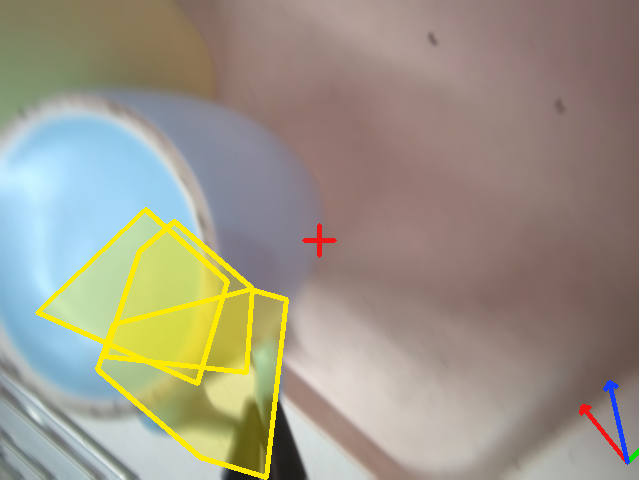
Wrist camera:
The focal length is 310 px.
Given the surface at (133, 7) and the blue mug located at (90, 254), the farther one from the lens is the surface at (133, 7).
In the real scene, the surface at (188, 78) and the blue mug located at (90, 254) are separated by 9.5 cm, point to point.
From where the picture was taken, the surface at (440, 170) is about 14.3 cm away.
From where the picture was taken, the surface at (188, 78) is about 12.0 cm away.
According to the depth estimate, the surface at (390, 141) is 14.3 cm from the camera.
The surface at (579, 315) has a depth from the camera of 14.8 cm.
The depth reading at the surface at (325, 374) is 16.0 cm.
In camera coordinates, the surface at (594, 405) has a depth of 14.4 cm.
